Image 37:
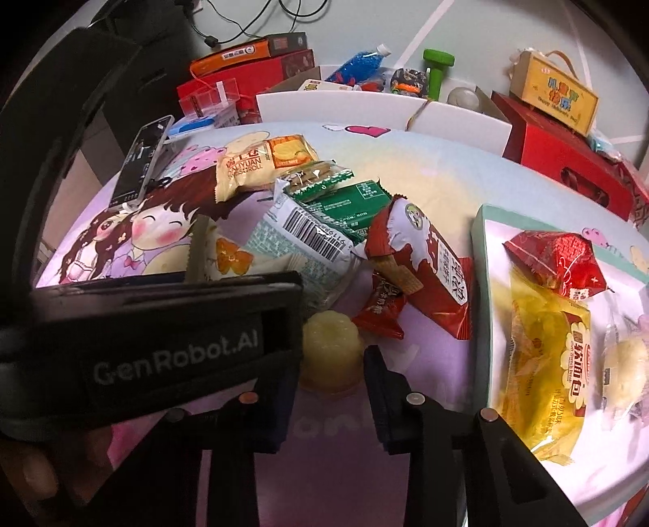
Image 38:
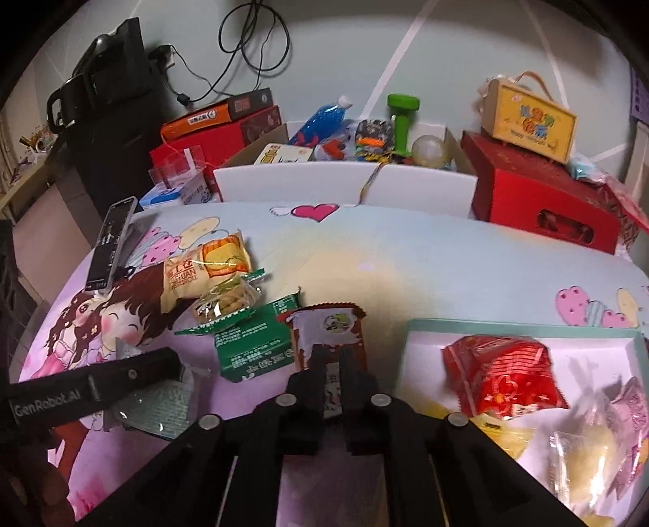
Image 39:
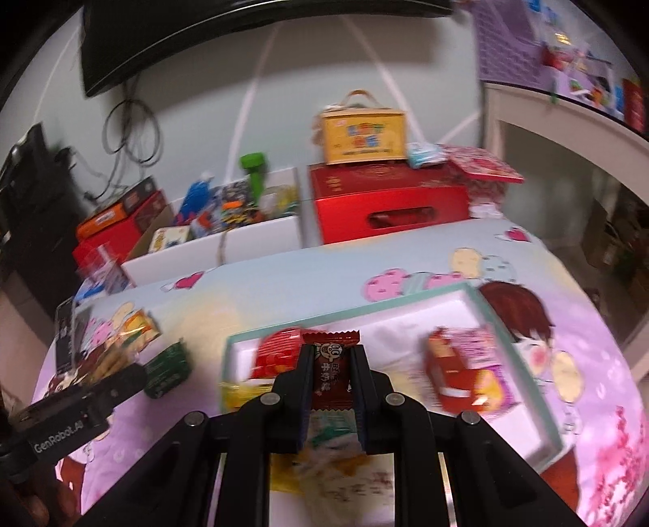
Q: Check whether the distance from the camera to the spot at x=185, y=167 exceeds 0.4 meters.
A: yes
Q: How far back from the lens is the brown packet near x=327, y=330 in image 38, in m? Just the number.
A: 0.124
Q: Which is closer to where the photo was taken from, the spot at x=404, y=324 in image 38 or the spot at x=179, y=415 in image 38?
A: spot at x=179, y=415 in image 38
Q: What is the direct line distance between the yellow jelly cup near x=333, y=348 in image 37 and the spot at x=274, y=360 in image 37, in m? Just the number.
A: 0.044
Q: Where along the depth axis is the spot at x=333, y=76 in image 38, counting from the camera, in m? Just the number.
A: 0.429
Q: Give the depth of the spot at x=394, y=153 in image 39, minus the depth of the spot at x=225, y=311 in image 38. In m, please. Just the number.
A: 0.372
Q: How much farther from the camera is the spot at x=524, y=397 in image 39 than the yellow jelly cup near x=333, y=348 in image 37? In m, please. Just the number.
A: 0.067
